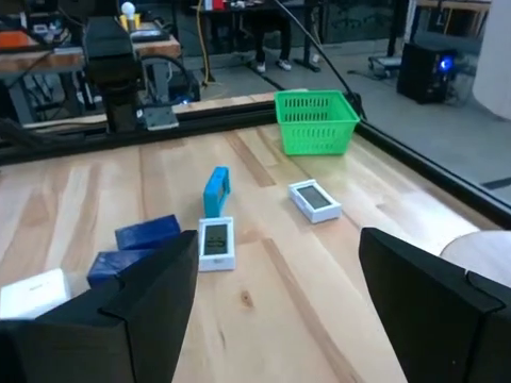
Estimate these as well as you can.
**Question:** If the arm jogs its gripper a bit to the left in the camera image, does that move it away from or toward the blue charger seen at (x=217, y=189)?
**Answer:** toward

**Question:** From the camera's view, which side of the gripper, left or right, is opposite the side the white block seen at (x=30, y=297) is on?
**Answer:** right

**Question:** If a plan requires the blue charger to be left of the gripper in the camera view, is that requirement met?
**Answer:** yes

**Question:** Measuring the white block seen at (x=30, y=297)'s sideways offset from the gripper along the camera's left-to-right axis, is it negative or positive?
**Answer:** negative

